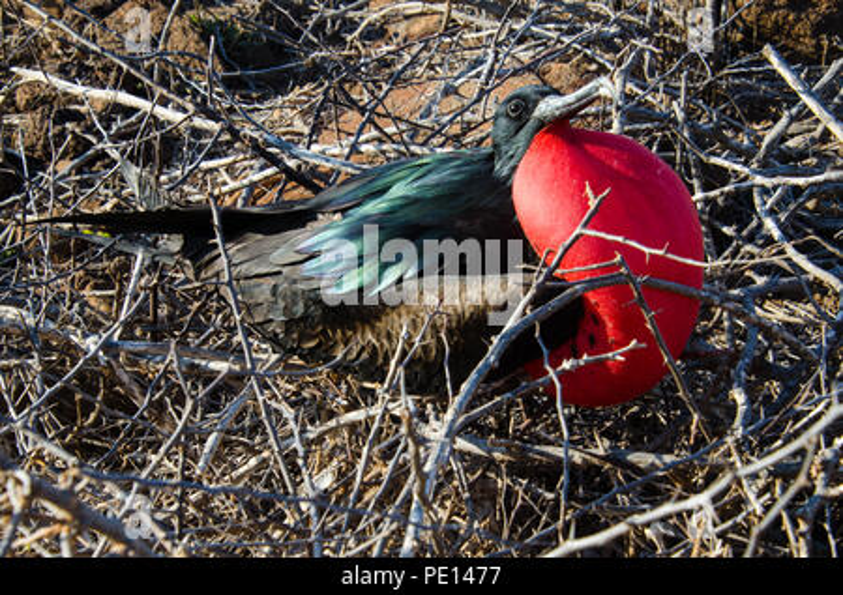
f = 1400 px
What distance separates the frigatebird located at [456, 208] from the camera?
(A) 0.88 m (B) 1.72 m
B
